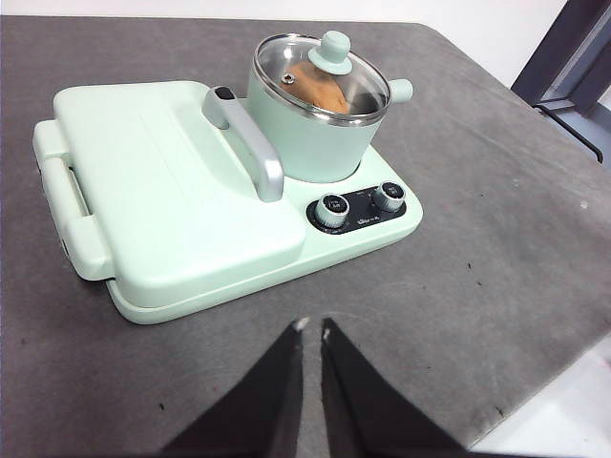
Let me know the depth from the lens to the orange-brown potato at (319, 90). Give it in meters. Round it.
0.46 meters
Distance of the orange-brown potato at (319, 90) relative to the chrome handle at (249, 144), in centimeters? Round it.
12 centimeters
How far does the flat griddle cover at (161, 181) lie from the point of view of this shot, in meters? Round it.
0.38 meters
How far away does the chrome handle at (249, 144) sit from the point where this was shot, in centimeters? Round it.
39 centimeters
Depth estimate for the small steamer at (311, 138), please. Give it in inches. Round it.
17 inches
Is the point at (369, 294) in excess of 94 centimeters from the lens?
no
